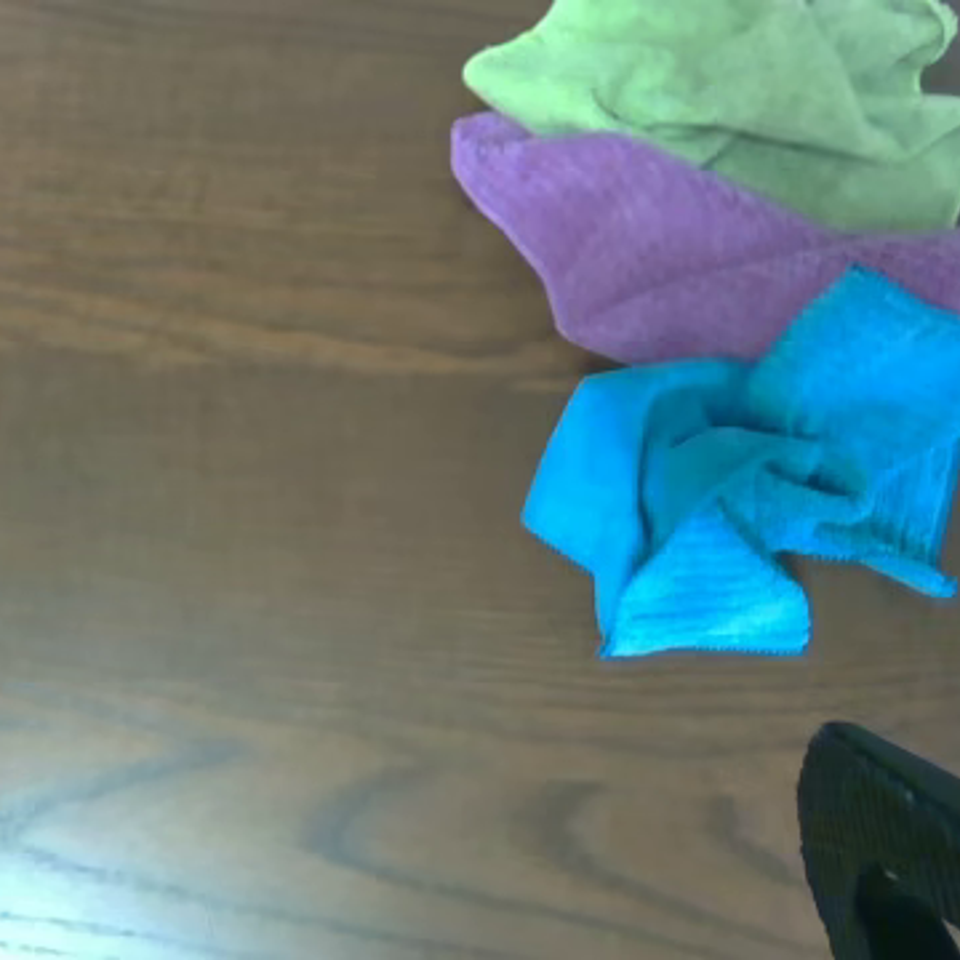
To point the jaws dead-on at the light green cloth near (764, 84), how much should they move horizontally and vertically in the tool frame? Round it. 18 cm right, 7 cm up.
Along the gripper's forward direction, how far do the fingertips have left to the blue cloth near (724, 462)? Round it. Approximately 24 cm.
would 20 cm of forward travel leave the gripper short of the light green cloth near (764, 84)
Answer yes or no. Yes.
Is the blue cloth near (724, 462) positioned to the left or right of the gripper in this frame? Right.
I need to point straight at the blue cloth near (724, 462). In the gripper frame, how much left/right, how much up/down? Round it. 14 cm right, 7 cm down.
